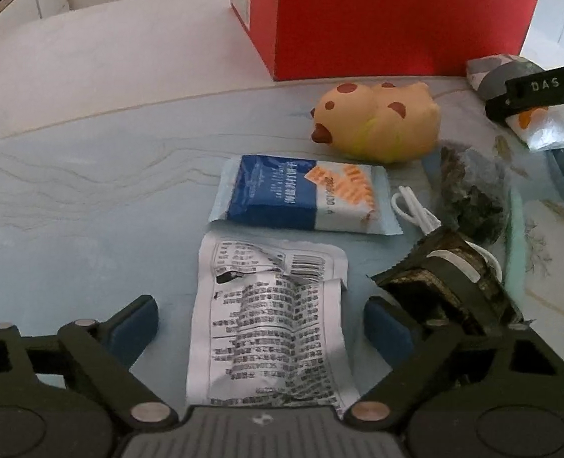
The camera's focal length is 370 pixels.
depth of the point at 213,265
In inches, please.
Roughly 6.9 inches.
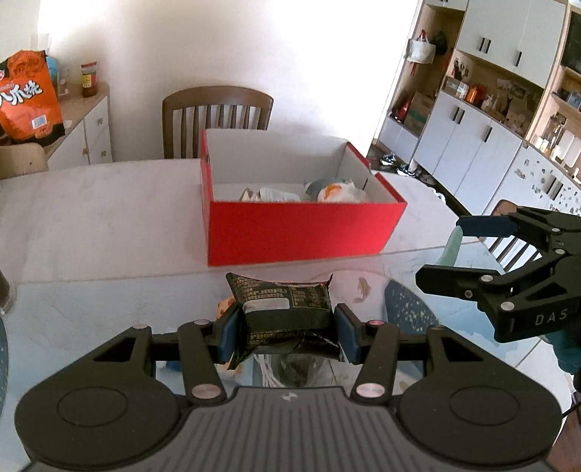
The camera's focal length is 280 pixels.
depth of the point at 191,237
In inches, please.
Roughly 15.4 inches.
